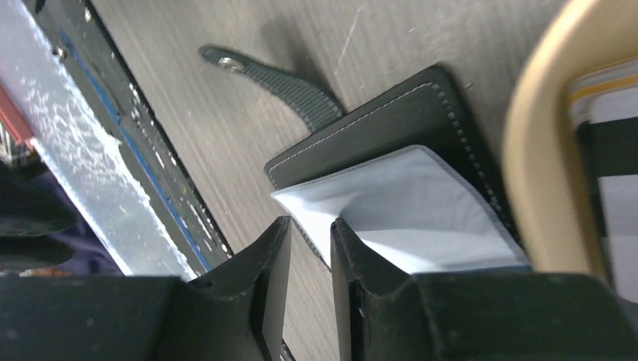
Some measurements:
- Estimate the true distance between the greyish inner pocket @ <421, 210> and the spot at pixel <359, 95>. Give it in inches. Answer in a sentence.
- Measured in 3D, the distance from the greyish inner pocket @ <421, 210> to the spot at pixel <359, 95> is 1.9 inches.
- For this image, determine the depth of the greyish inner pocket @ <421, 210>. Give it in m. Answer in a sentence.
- Seen from the camera, the greyish inner pocket @ <421, 210> lies at a depth of 0.119 metres.
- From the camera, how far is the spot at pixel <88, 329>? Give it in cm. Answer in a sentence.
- Seen from the camera, the spot at pixel <88, 329> lies at a depth of 3.1 centimetres.
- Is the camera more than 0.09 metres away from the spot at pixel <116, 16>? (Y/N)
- Y
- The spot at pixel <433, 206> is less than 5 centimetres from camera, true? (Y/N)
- N
